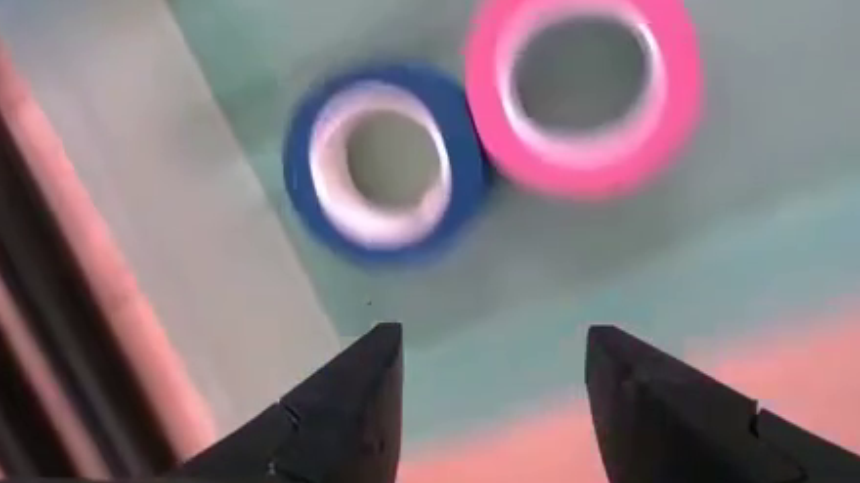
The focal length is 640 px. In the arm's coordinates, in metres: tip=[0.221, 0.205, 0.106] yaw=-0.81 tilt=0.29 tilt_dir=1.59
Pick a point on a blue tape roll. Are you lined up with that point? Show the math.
Blue tape roll: pixel (366, 231)
Going straight down, the gripper lands at: (539, 267)
Offset right in the image ~ -0.051 m
Offset up in the image ~ 0.014 m
Image right, in the arm's axes = (cos(yaw), sin(yaw)) = (cos(-0.81), sin(-0.81)) = (0.689, -0.724)
Image up, in the arm's axes = (-sin(yaw), cos(yaw)) = (0.724, 0.689)
Move = offset right * image right + offset up * image up = -0.051 * (0.689, -0.724) + 0.014 * (0.724, 0.689) = (-0.025, 0.047) m
Goal = tip + move = (0.221, 0.205) + (-0.025, 0.047) = (0.196, 0.252) m
Length of the move = sqrt((-0.025)**2 + 0.047**2) = 0.053 m
Lined up (within 0.02 m)? 0.053 >= 0.02, so no
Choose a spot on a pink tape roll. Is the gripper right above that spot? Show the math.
Pink tape roll: pixel (597, 165)
Going straight down, the gripper lands at: (539, 267)
Offset right in the image ~ 0.018 m
Offset up in the image ~ 0.033 m
Image right, in the arm's axes = (cos(yaw), sin(yaw)) = (cos(-0.81), sin(-0.81)) = (0.689, -0.724)
Image up, in the arm's axes = (-sin(yaw), cos(yaw)) = (0.724, 0.689)
Move = offset right * image right + offset up * image up = 0.018 * (0.689, -0.724) + 0.033 * (0.724, 0.689) = (0.036, 0.010) m
Goal = tip + move = (0.221, 0.205) + (0.036, 0.010) = (0.257, 0.215) m
Length of the move = sqrt(0.036**2 + 0.010**2) = 0.037 m
Lined up (within 0.02 m)? 0.037 >= 0.02, so no
